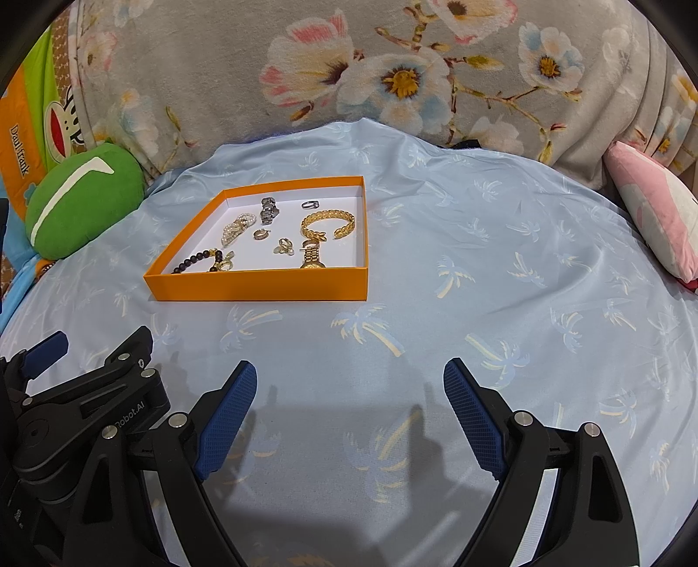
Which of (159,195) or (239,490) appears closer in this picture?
(239,490)

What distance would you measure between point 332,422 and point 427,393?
5.7cm

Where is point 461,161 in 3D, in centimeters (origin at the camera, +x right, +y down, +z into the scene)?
(18.6, -22.1, 38.7)

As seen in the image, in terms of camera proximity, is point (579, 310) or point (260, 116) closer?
point (579, 310)

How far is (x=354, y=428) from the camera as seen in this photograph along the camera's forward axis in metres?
0.13

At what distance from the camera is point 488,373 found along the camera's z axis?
15.1 cm

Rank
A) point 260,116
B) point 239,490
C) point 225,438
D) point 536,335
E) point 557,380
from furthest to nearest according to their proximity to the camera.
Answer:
point 260,116
point 536,335
point 557,380
point 239,490
point 225,438

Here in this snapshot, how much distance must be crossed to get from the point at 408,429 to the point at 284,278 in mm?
132

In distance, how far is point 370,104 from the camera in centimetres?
41.3

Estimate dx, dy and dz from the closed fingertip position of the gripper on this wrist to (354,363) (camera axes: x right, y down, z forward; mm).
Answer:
(1, 8, 36)

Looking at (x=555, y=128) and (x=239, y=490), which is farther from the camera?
(x=555, y=128)

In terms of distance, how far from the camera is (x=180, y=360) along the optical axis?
0.17 metres

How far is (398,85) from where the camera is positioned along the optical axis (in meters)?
0.37

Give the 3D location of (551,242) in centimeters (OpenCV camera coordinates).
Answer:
(25.4, -6.5, 26.8)

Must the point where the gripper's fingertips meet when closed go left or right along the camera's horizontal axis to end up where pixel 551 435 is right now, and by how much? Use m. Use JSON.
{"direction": "right", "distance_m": 0.060}

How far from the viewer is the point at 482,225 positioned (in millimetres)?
296

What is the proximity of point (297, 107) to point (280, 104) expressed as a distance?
35 mm

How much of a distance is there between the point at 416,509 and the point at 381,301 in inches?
5.80

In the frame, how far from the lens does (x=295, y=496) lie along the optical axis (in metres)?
0.10

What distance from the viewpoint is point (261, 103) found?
407mm

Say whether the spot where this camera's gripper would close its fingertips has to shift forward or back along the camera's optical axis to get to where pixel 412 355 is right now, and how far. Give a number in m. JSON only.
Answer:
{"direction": "forward", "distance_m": 0.038}

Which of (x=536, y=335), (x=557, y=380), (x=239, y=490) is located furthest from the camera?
(x=536, y=335)

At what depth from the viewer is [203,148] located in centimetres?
46.3

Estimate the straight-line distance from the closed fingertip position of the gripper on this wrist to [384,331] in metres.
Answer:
0.06

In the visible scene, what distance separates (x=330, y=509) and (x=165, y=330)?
7.37 inches

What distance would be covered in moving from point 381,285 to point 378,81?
40.1 centimetres

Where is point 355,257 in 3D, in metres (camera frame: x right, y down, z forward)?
(0.004, -0.034, 0.249)
